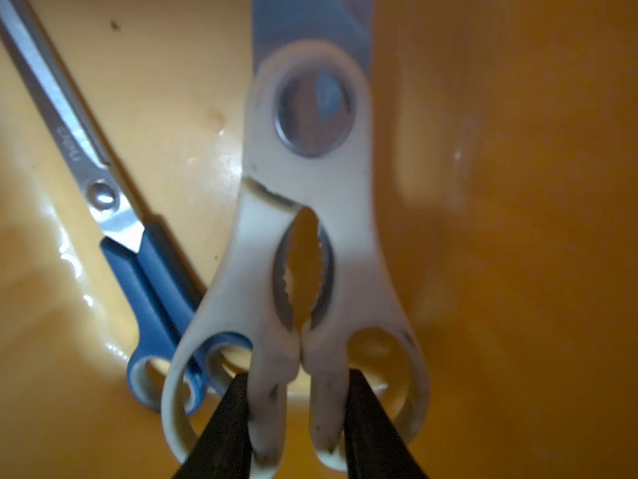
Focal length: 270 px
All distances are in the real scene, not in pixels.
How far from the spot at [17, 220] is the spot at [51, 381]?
approximately 62 mm
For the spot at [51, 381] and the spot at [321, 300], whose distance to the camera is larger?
the spot at [51, 381]
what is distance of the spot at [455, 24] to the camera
approximately 79 mm
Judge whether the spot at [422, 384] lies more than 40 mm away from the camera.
yes
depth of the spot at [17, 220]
approximately 91 mm
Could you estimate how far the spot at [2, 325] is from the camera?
approximately 90 mm
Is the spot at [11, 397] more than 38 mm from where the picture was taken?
yes
